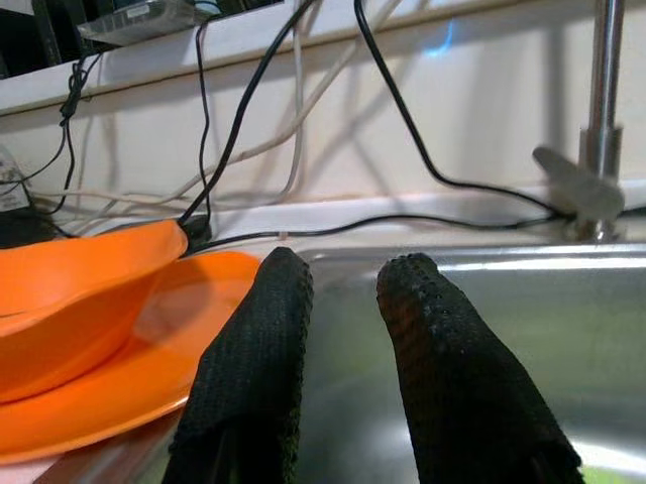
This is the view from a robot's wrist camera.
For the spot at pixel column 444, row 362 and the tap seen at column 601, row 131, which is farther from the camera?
tap seen at column 601, row 131

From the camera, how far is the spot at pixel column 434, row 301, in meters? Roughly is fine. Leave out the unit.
0.08

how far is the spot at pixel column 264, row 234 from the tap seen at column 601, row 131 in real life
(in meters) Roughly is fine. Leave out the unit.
0.33

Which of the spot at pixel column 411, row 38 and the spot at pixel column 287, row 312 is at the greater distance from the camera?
spot at pixel column 411, row 38

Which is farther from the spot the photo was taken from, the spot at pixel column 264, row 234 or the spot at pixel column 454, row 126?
spot at pixel column 264, row 234

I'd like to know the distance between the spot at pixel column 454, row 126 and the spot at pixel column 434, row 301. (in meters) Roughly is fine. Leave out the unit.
0.36

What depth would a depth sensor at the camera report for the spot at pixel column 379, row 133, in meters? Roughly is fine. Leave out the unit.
0.43

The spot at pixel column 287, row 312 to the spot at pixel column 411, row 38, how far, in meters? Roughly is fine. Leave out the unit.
0.38

